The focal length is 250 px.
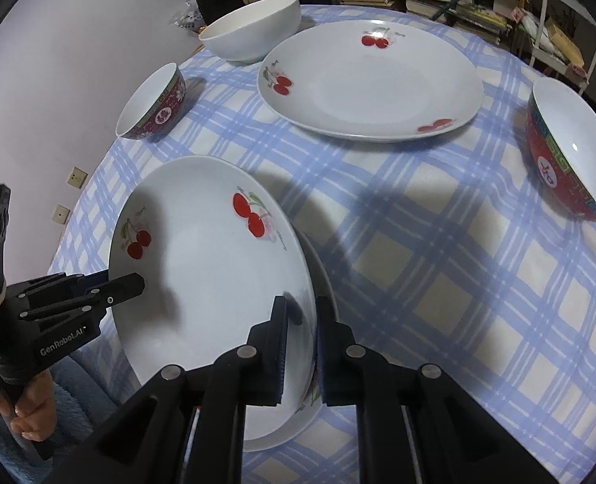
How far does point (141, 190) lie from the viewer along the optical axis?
6.12 inches

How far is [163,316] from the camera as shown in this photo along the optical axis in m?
0.173

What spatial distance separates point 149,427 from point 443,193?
17.8cm

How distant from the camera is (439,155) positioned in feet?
0.460

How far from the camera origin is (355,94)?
0.577 ft

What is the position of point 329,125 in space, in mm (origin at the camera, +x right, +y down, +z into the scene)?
(24, -88, 171)

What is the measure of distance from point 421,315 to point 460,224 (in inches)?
2.35

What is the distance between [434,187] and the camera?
0.137m

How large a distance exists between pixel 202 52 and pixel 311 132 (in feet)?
1.133

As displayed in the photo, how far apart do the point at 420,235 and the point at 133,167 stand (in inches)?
13.07

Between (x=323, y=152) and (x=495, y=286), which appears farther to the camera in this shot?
(x=323, y=152)

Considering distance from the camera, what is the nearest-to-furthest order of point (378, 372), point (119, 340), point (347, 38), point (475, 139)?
point (378, 372), point (475, 139), point (119, 340), point (347, 38)

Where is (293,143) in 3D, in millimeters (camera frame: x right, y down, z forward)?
(-4, -75, 178)

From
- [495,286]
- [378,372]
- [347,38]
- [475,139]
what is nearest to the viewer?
[378,372]

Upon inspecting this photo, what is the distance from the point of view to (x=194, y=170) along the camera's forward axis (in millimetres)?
141

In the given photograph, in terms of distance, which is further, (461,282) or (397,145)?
(397,145)

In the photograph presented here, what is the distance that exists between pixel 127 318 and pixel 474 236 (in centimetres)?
26.3

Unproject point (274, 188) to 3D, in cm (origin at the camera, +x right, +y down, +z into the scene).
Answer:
(-1.7, -3.9, 17.5)

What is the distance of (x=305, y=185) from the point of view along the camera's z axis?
168mm

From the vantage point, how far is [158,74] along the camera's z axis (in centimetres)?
23.7

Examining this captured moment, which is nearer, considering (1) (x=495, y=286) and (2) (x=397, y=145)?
(1) (x=495, y=286)

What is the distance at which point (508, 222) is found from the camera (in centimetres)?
11.5

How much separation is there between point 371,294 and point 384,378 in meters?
0.078
